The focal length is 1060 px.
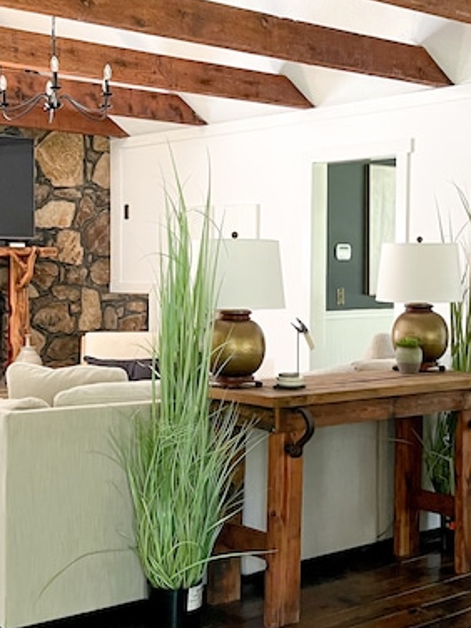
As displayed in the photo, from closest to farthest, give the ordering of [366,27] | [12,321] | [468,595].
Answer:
[468,595] < [366,27] < [12,321]

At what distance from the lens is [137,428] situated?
12.3 ft

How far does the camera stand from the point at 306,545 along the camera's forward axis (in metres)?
4.46

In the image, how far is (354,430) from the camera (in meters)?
4.53

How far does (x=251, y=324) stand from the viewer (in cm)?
404

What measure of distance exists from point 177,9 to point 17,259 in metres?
3.77

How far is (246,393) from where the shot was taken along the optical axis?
381cm

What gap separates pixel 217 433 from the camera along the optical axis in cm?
376

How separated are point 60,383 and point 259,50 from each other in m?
2.60

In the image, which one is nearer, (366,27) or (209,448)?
(209,448)

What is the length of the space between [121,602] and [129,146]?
20.4ft

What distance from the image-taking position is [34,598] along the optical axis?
11.6 feet

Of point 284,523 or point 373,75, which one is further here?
point 373,75

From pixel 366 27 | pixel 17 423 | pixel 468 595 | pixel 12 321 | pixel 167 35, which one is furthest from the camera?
pixel 12 321

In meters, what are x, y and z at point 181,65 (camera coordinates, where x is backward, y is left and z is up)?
(-7.18, 0.37, 1.69)

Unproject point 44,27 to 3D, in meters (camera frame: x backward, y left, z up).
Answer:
(-8.28, 1.49, 2.24)

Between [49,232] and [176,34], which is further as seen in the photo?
[49,232]

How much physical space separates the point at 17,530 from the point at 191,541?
22.8 inches

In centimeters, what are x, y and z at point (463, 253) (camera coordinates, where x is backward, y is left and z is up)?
(-654, -141, 38)

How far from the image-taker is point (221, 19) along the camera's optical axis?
574 cm

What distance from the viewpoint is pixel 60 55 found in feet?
22.1

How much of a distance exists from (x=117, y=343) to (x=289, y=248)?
4.80 ft

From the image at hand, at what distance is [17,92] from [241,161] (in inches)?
70.2
